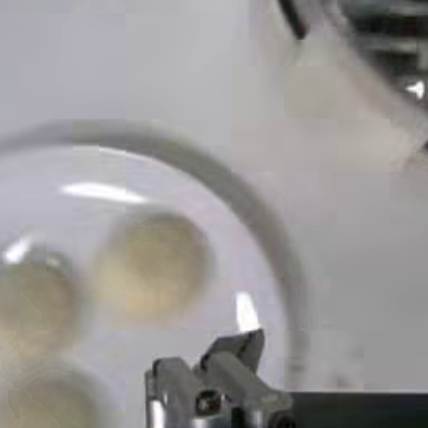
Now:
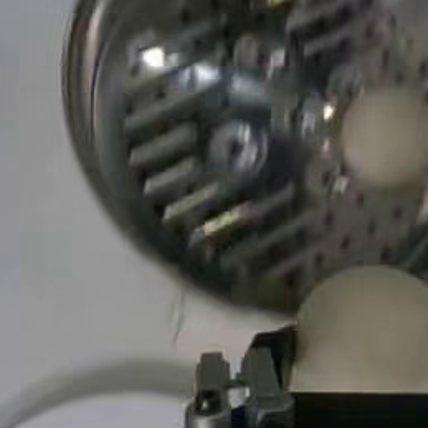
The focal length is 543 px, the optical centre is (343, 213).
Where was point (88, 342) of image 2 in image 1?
[163, 120]
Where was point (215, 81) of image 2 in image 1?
out of view
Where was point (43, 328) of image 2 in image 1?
[121, 87]
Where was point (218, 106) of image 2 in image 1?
out of view
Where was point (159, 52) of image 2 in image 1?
out of view
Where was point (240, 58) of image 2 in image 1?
out of view
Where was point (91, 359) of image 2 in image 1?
[161, 138]
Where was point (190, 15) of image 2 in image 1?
out of view
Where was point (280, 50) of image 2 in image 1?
out of view
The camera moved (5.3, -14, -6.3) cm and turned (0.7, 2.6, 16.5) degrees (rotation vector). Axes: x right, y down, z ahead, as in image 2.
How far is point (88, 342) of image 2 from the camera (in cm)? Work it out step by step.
Same point in image 1: (163, 120)
Lens distortion: small
With the camera's turn undone = (163, 120) rotated by (-0.7, -2.6, -16.5) degrees = (117, 185)
Parallax in y = 185 - 342 = -157 px
Pixels from centre = 185 - 213 = -28 px
Depth = (focal length * move down - pixels from centre * move ahead) / parallax = (543 * (-14) - (-28) * (-6.3)) / (-157) = (-7602 - 176.4) / (-157) = -7778.4 / (-157) = 49.5 cm
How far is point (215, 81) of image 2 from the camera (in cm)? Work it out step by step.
Same point in image 1: out of view, so can't triangulate
Depth by eye ~ 40.4 cm
